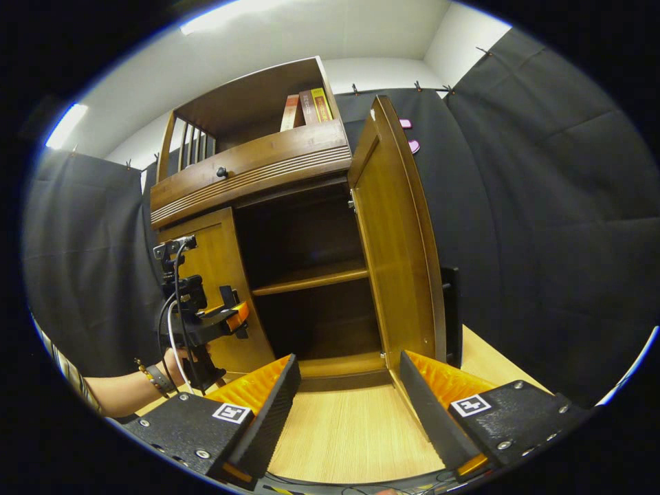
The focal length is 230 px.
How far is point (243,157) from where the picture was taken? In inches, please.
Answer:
17.6 inches
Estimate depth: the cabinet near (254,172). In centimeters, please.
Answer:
44.3 centimeters
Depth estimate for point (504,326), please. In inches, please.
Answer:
31.6 inches
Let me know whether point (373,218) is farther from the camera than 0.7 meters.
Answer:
no
